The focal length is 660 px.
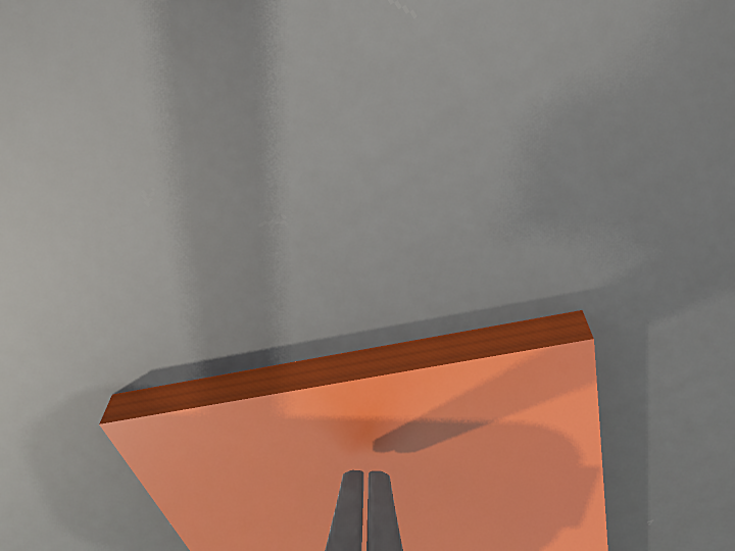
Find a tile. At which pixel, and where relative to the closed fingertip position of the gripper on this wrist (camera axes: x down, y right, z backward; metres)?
[400, 410], offset (-0.014, 0.006, 0.005)

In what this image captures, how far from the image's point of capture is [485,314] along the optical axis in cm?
12.0

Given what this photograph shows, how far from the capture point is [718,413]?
0.14 metres

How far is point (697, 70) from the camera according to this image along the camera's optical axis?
0.09 m

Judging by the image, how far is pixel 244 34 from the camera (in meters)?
0.09

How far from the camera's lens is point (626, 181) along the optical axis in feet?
0.34

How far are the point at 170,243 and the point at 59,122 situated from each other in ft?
0.08

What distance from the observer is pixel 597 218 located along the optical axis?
108mm

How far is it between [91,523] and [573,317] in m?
0.12

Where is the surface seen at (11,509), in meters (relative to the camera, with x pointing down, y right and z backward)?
(0.055, -0.084, -0.156)

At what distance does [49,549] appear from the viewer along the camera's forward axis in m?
0.17

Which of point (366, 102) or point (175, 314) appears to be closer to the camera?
point (366, 102)

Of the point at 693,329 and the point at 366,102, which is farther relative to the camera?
the point at 693,329

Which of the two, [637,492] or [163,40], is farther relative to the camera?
[637,492]

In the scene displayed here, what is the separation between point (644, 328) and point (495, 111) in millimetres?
52

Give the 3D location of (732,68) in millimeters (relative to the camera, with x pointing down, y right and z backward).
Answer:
(-29, 51, -93)

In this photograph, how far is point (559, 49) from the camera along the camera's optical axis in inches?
3.62
